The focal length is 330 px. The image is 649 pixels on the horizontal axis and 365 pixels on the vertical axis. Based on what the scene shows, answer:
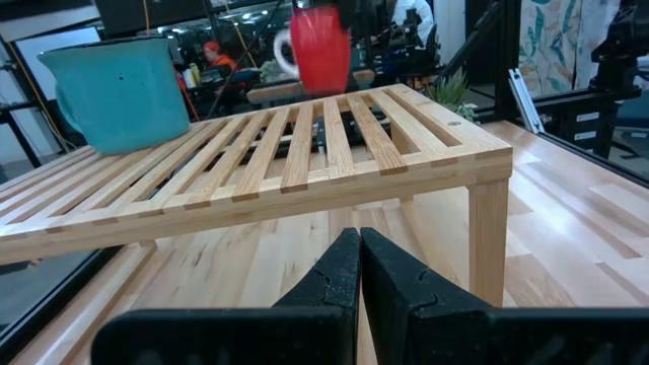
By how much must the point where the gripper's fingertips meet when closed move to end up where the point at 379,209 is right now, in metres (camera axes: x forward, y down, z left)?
(0.414, 0.019, -0.073)

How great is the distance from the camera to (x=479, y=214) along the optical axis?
206mm

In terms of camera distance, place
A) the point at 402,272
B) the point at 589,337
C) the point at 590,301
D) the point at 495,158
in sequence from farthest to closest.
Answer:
1. the point at 590,301
2. the point at 495,158
3. the point at 402,272
4. the point at 589,337

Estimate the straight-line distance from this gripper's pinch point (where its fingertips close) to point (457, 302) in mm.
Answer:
52

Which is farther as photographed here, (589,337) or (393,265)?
(393,265)

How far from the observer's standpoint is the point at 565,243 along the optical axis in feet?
1.21

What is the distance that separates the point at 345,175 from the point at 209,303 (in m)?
0.30

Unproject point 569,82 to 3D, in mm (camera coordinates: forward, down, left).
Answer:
(2619, -831, -1952)

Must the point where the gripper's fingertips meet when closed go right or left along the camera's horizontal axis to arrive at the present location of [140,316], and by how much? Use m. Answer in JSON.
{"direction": "left", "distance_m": 0.030}

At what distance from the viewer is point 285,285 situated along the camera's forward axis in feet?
1.32

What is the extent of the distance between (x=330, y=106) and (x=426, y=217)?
0.23 meters

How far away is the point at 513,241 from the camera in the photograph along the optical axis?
0.39m

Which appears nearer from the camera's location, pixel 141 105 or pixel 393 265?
pixel 393 265

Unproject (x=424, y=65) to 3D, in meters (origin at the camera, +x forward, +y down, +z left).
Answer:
(2.080, -0.765, -0.617)

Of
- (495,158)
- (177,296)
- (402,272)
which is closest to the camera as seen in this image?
(402,272)

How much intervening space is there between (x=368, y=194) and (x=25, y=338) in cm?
46.7

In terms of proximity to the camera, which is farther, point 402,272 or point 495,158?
point 495,158

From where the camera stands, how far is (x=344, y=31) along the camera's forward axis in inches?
18.20

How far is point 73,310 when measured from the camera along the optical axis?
428mm

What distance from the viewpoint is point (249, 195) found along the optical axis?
196 millimetres

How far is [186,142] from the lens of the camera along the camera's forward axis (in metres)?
0.33

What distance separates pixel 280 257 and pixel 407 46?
1.93 m

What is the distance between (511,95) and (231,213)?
0.74m

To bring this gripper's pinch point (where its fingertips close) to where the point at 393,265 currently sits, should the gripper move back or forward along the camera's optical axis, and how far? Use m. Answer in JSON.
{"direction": "back", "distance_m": 0.032}

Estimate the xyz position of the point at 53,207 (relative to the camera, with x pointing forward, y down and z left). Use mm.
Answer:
(237, 16, 200)

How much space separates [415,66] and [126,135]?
2.03m

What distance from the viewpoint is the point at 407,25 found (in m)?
2.02
